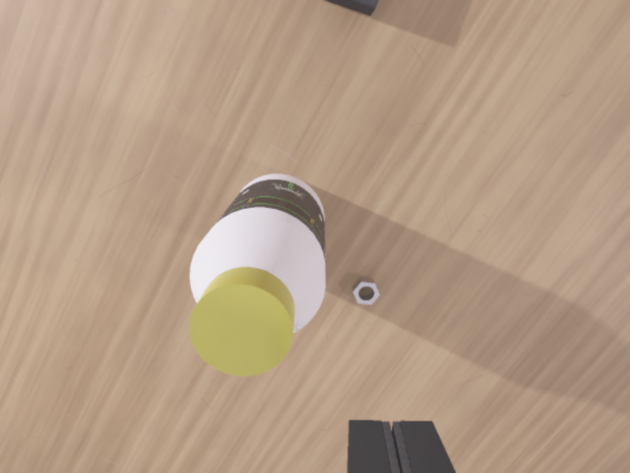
Input: What translation, sideways and vertical only, points the jaws at the bottle? Use m.
Output: Move 0.039 m left and 0.049 m up.
Input: How far does the arm still need to advance before the fingertips are even with the nut? Use m.
Output: Approx. 0.123 m.
Input: How far ahead along the tool axis is the bottle from the TCP? Use m.
Output: Something like 0.014 m.
Input: I'd like to know the vertical offset, gripper frame, from my fingers' line to the point at (x=144, y=8). Use m.
Output: Approximately 0.140 m up.
Input: Say the move that gets the fingers lined up with the point at (x=335, y=133). Use m.
Output: Approximately 0.014 m left and 0.083 m up.
Input: Can you tell me the distance from the gripper's fingers to the point at (x=427, y=350)? Use m.
Output: 0.140 m in a straight line.
